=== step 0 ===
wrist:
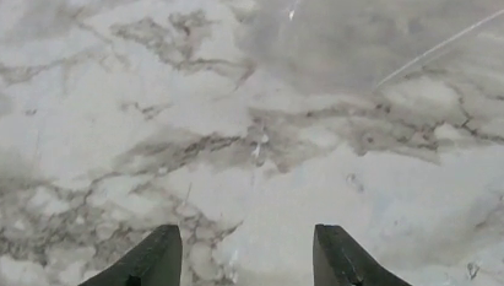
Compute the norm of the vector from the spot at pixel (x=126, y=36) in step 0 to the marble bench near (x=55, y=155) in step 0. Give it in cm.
It's about 9.2 cm.
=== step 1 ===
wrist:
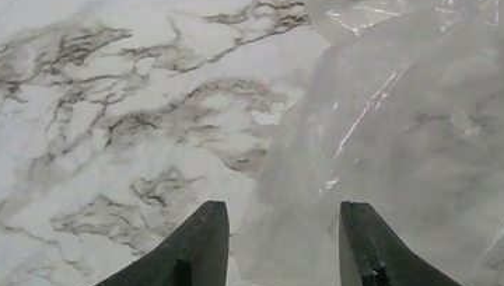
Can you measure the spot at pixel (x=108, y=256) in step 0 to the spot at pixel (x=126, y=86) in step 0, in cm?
Around 11.0 cm.
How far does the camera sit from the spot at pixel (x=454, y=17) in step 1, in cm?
About 26.7 cm.
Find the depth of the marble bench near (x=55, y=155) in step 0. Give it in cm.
Around 34.9 cm.
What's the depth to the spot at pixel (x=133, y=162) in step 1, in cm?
About 29.1 cm.
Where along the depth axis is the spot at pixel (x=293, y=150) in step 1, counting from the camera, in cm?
Maybe 27.1 cm.
